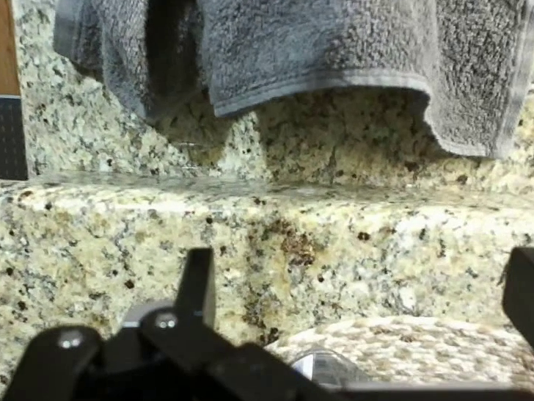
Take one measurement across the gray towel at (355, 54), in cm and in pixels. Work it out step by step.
Real span ~ 34.4 cm
Endpoints: (64, 54), (533, 54)
Apparent span = 533 - 64 = 469 px
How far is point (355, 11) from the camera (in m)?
0.25
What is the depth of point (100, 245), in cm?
34.5
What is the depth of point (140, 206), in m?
0.34
